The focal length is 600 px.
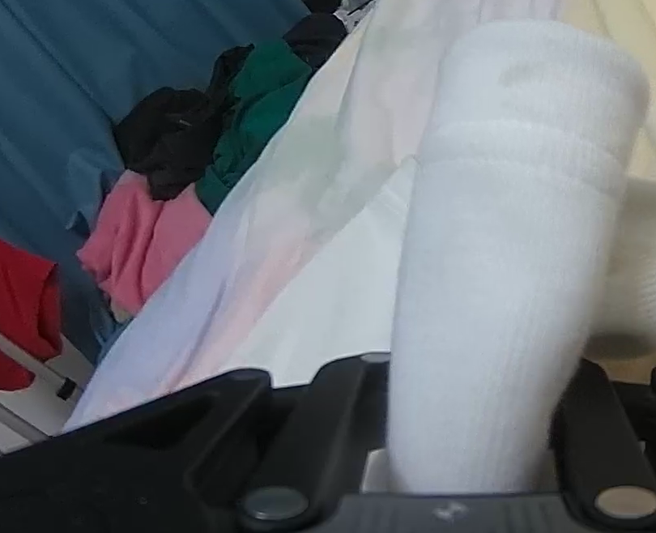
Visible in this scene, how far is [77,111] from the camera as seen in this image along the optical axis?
1.448m

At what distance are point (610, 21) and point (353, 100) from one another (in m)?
0.222

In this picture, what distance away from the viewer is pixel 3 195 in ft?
4.611

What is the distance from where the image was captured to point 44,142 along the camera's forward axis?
4.695ft

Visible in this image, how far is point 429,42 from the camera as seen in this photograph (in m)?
0.396

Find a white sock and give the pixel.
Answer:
(517, 219)

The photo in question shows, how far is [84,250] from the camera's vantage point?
132.2cm

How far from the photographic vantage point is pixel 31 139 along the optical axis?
141.3cm

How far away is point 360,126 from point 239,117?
78.2cm

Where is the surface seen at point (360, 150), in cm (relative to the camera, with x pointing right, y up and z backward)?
(2.1, 7.6, -39.0)

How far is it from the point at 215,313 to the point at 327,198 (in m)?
0.108

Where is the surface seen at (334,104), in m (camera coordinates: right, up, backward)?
(0.004, 0.130, -0.475)

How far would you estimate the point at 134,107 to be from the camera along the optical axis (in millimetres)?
1510

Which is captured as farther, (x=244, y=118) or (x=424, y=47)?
(x=244, y=118)

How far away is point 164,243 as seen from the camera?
3.989 ft

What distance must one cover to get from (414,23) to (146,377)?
32.6cm
